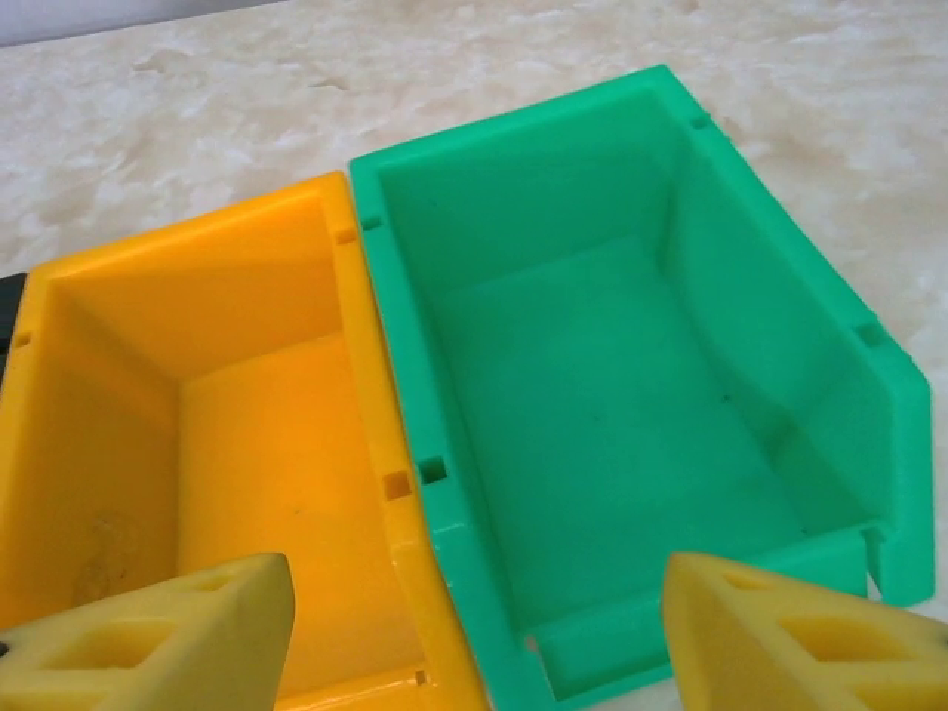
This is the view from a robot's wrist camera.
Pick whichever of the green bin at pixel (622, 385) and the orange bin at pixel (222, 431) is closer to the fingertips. My pick is the green bin.
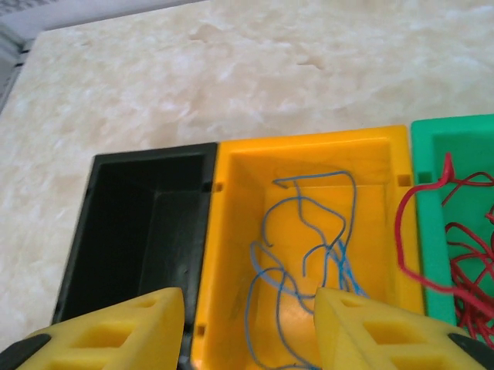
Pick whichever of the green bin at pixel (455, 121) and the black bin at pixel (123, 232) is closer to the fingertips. My pick is the green bin.
